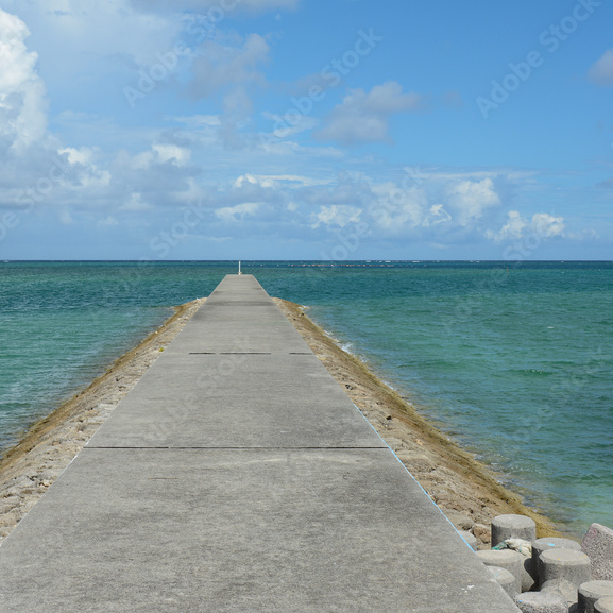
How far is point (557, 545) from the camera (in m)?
4.062
